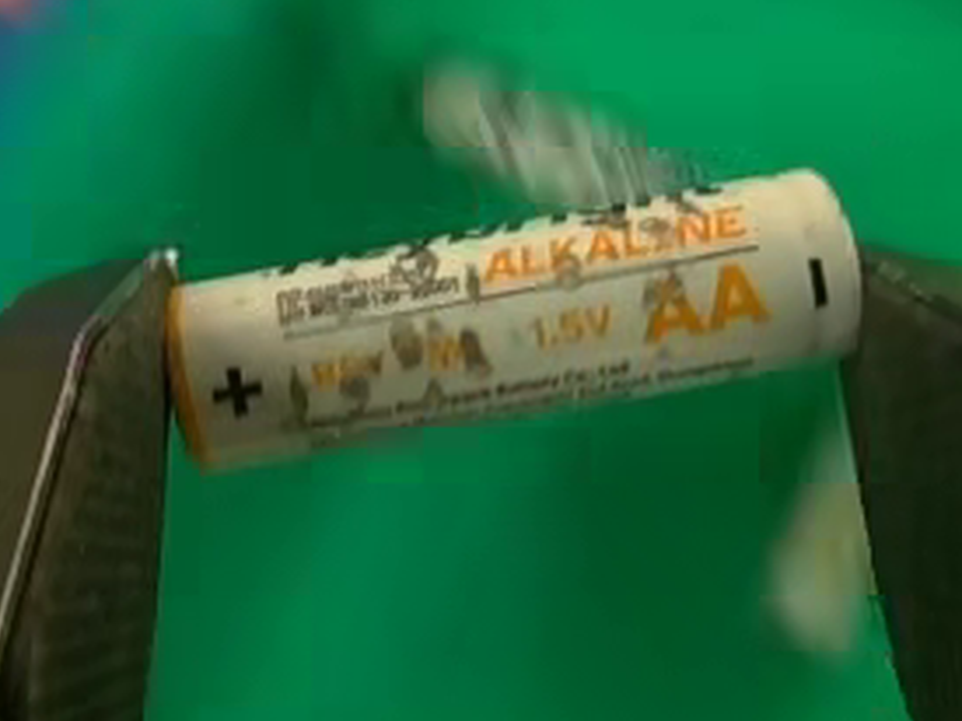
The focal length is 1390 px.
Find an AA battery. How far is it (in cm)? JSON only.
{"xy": [512, 320], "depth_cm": 9.3}
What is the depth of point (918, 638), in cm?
8.3
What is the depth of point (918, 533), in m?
0.09
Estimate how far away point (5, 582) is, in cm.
6.3
